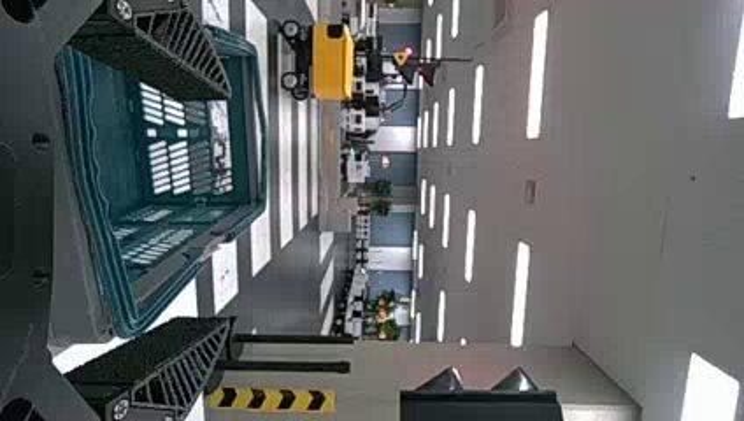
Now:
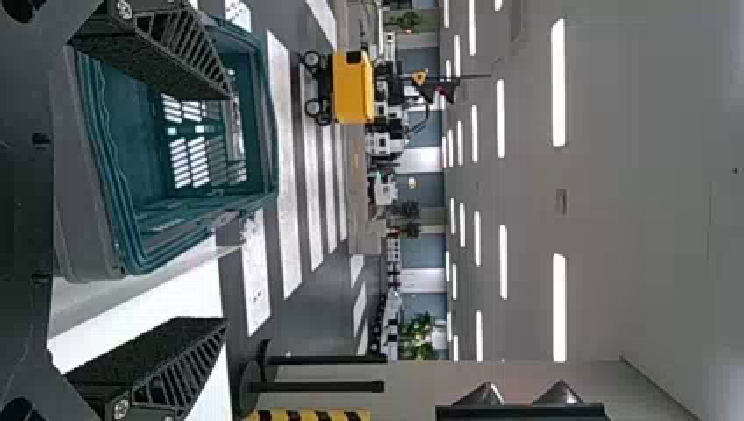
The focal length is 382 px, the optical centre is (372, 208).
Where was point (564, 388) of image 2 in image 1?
[521, 375]
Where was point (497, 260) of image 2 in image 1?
[464, 244]
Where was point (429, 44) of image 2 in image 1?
[411, 21]
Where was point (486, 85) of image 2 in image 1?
[466, 69]
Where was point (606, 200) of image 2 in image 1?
[572, 195]
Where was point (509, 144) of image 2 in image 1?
[484, 131]
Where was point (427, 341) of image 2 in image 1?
[391, 317]
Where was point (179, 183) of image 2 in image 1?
[158, 188]
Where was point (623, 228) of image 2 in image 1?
[586, 224]
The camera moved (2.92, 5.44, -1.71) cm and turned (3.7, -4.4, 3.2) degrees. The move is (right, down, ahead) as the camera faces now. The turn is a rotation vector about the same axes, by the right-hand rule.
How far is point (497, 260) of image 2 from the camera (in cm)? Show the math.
Match in image 1: (464, 244)
Lens distortion: small
With the camera's turn undone = (464, 244) rotated by (-3.7, 4.4, -3.2) degrees = (499, 264)
Parallax in y = 264 - 260 = 4 px, too small to triangulate
Depth ~ 687.7 cm
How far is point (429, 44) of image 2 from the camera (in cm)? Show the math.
Match in image 1: (411, 21)
Lens distortion: small
With the camera's turn undone = (411, 21) rotated by (-3.7, 4.4, -3.2) degrees = (430, 46)
Parallax in y = 46 - 44 = 2 px, too small to triangulate
Depth ~ 1274.3 cm
